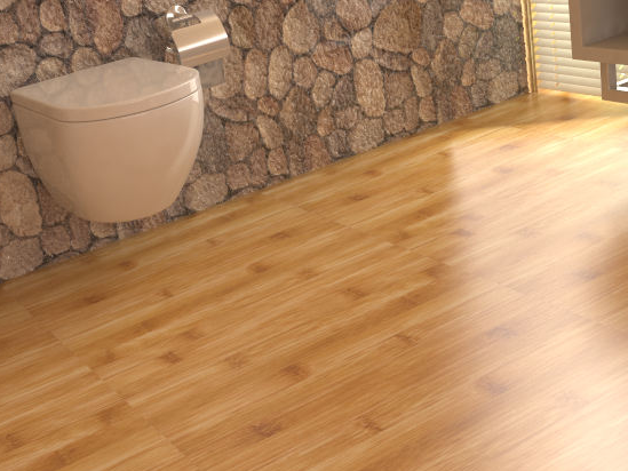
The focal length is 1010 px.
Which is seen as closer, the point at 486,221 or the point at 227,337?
the point at 227,337

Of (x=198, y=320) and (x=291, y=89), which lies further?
(x=291, y=89)

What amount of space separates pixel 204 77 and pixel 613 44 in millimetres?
1086

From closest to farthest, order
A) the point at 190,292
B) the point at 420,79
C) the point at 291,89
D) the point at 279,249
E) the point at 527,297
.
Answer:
the point at 527,297 → the point at 190,292 → the point at 279,249 → the point at 291,89 → the point at 420,79

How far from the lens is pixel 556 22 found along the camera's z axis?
11.4 feet

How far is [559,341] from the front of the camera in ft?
6.61

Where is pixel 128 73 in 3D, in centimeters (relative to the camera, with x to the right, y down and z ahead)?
(-47, -41, 253)

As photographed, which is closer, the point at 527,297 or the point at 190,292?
the point at 527,297

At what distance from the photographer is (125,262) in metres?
2.73

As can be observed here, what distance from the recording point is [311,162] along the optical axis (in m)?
3.17

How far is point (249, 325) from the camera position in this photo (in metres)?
2.27

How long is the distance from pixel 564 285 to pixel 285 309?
61 cm

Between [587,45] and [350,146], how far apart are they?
82 centimetres

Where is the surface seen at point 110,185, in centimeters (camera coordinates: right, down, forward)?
(-48, -12, 237)

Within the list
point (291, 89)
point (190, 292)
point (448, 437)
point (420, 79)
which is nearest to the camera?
point (448, 437)

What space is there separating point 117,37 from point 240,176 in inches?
22.9

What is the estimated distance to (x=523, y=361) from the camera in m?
1.96

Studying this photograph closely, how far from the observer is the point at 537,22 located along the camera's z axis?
3.57 m

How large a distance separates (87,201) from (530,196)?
3.82 ft

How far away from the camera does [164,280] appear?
2574 millimetres

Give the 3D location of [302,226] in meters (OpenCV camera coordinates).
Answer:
(-0.03, -0.02, 2.78)

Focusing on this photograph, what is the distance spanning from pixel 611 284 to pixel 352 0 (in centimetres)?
133

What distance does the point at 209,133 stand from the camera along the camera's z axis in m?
2.95
